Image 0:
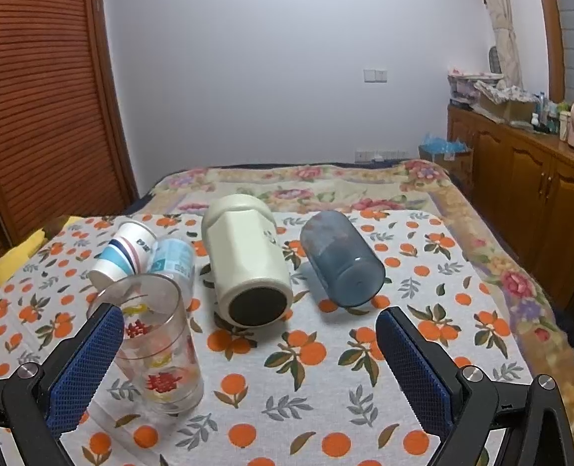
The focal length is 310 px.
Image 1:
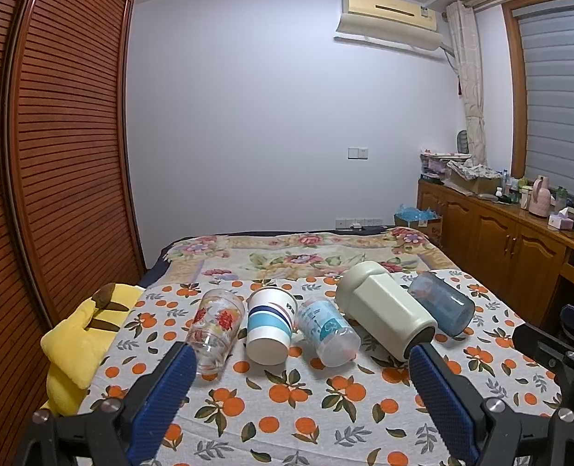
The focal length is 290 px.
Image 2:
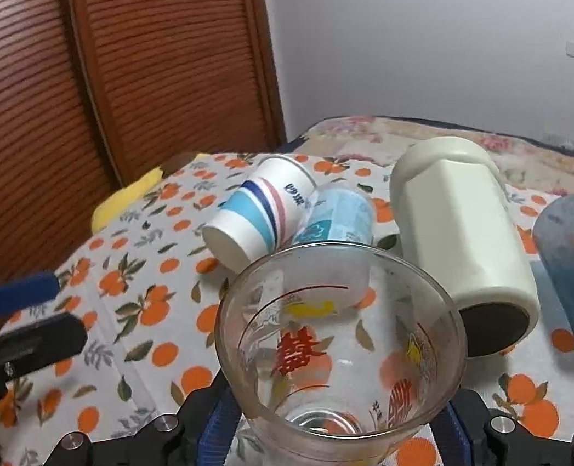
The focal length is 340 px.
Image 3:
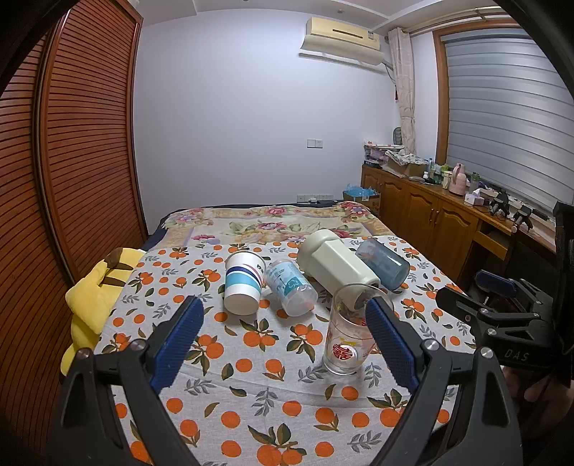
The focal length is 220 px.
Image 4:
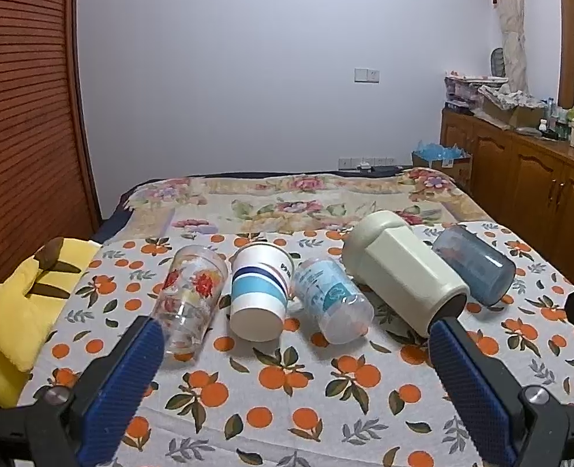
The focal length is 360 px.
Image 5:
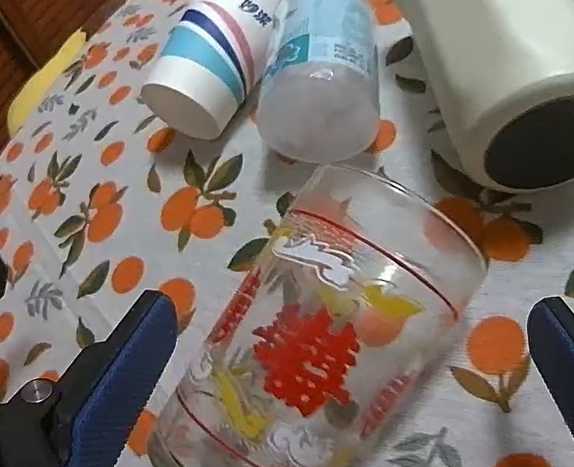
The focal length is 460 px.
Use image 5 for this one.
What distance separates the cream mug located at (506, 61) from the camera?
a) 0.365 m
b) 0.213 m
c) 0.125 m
c
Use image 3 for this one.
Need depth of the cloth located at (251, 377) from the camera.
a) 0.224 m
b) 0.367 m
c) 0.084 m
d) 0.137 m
a
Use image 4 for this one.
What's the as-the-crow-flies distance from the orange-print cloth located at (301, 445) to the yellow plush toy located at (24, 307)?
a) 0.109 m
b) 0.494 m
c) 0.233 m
b
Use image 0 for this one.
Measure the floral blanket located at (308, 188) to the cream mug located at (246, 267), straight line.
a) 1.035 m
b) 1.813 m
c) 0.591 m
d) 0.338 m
a
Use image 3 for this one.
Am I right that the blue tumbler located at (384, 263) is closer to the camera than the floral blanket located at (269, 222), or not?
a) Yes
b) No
a
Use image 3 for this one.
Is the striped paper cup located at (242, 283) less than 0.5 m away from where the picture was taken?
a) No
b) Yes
b
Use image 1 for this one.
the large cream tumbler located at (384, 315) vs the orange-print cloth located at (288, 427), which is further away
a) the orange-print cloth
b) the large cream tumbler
b
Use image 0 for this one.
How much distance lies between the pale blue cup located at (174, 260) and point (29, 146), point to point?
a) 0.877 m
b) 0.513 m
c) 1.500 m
a
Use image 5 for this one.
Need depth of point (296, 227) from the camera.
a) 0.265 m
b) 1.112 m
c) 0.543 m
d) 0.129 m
d
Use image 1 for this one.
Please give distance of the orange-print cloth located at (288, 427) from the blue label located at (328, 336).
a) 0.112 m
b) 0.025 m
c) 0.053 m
a
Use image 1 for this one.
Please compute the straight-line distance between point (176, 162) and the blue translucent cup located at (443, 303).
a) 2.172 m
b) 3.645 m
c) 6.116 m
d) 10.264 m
a
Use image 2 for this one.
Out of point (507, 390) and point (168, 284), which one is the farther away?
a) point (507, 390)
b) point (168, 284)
b
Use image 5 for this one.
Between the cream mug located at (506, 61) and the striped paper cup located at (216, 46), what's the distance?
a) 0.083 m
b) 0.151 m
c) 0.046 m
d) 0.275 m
b
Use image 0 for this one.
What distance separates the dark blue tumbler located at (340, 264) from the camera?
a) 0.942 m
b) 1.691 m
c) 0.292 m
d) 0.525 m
c
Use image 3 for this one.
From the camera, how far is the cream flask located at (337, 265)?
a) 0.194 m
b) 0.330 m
b
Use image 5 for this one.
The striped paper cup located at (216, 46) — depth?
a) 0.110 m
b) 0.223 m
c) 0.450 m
b
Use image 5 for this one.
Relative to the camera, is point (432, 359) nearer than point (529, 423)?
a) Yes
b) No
b
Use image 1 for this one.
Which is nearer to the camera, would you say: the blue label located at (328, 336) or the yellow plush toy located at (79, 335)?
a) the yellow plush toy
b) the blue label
b
